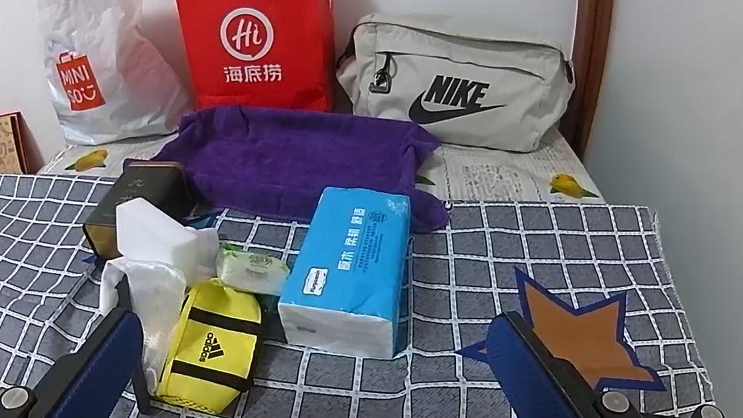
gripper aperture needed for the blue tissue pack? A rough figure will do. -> approx. 87 mm
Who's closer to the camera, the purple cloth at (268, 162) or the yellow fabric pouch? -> the yellow fabric pouch
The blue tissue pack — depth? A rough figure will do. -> approx. 292 mm
